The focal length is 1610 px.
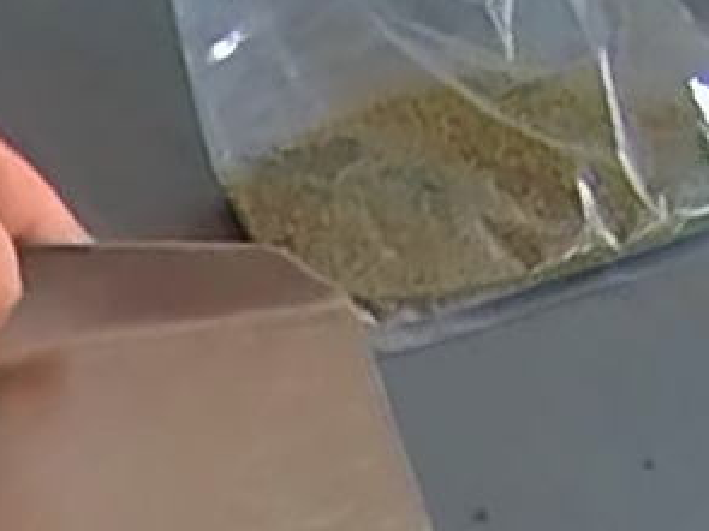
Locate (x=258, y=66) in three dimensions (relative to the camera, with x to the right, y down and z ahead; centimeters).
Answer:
(-4.3, -8.8, 71.7)

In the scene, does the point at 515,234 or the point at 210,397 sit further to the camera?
the point at 515,234

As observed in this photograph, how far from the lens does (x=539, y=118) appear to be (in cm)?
71.0

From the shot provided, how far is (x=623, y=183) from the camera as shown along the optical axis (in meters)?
0.674

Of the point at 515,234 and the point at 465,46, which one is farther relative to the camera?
the point at 465,46

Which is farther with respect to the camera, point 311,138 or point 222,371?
point 311,138

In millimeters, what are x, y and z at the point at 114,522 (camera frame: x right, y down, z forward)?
(-70, 75, 471)

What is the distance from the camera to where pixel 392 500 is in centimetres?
43.4

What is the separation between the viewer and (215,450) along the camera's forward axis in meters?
0.462

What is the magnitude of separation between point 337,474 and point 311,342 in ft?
0.128

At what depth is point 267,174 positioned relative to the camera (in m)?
0.683

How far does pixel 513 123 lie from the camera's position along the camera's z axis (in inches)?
27.75

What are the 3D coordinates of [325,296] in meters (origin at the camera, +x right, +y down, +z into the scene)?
(-0.008, 0.009, 0.460)

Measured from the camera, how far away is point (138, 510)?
469 millimetres

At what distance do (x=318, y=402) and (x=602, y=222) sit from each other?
244mm

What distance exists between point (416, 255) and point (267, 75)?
0.126m

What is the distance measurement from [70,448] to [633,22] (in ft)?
1.320

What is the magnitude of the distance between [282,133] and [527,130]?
0.350ft

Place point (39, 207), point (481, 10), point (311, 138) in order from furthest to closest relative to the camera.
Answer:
point (481, 10) > point (311, 138) > point (39, 207)

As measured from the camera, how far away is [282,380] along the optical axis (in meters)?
0.458

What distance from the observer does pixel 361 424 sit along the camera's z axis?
17.43 inches

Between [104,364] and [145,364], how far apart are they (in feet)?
0.045

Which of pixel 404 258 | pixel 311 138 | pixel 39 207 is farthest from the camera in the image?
pixel 311 138
